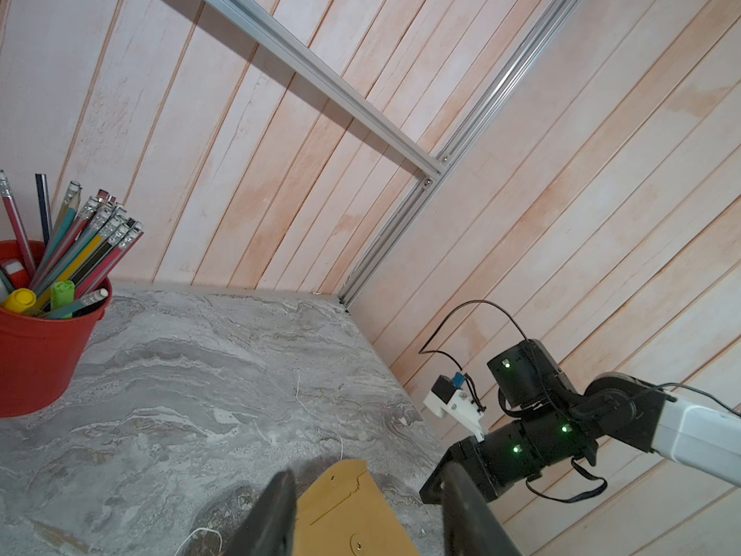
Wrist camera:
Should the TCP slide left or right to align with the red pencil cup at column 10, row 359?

That's left.

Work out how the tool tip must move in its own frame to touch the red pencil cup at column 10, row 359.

It's 28.3 centimeters to the left, 9.5 centimeters down and 16.5 centimeters forward.

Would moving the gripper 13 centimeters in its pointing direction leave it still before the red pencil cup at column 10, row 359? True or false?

True

